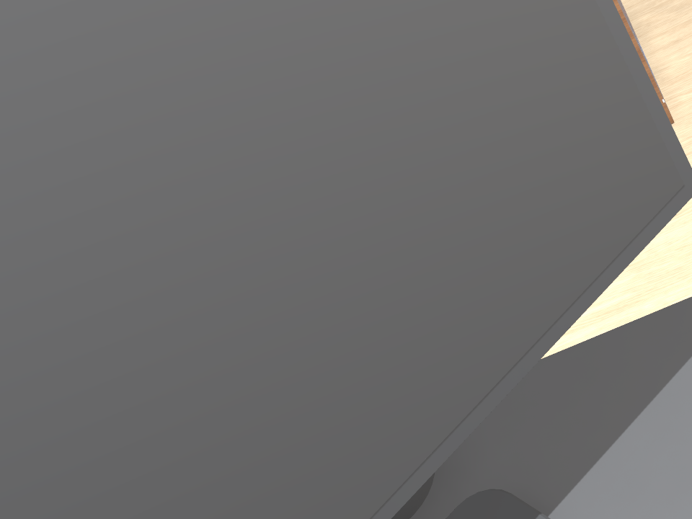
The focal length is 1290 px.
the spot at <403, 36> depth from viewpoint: 22.2 inches
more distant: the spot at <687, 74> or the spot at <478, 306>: the spot at <687, 74>
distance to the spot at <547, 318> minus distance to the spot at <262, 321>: 3.7 inches
